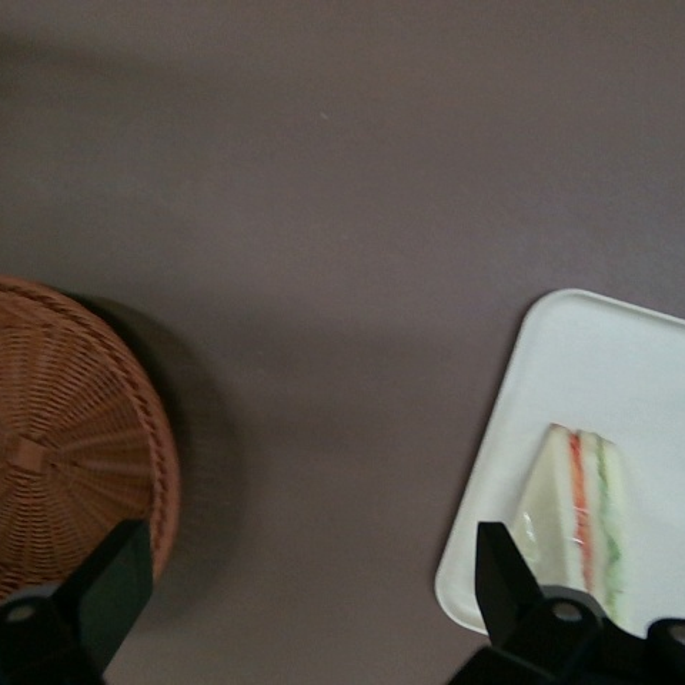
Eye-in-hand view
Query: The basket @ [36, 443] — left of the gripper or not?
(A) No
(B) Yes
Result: (B) Yes
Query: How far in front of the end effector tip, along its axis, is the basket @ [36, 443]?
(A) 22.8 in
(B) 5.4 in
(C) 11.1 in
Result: (C) 11.1 in
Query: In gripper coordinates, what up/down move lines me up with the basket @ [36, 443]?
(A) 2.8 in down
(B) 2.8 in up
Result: (A) 2.8 in down
